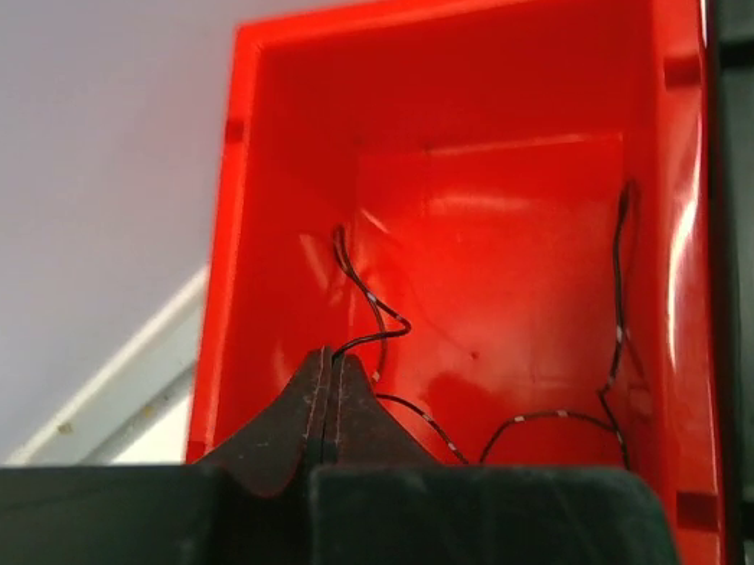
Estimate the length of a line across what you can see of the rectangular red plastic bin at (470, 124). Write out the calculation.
Physical size ≈ 12.2 cm
Edge pixels: (206, 309), (708, 287)
Size in the image = √((708 - 206)² + (309 - 287)²) = 502 px
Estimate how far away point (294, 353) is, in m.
0.184
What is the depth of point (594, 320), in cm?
18.4
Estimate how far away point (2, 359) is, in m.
0.237
